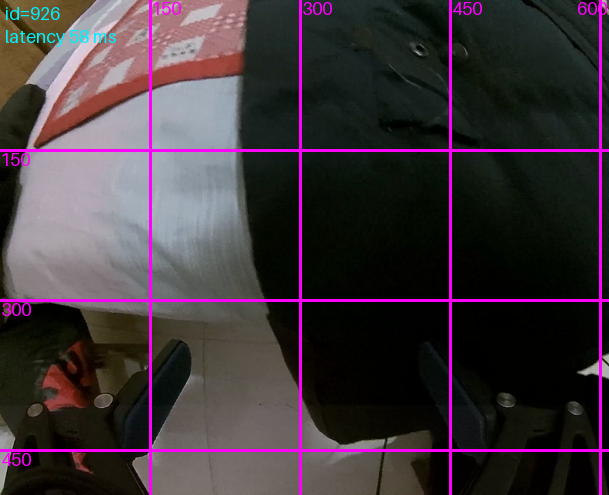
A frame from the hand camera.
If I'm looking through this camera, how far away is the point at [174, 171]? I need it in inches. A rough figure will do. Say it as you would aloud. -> Four inches
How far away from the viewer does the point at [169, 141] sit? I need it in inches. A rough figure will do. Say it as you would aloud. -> Four inches
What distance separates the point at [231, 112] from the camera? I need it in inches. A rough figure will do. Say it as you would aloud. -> Four inches
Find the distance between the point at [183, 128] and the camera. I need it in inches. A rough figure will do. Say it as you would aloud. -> Four inches
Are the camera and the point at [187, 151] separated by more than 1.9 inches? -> Yes
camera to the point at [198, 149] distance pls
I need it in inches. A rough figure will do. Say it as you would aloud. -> Four inches
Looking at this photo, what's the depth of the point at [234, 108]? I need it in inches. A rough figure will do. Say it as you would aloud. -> Four inches
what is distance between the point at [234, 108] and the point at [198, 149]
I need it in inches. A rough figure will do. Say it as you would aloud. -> One inch
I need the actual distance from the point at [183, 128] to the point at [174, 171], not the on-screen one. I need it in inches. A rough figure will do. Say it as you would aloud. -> One inch
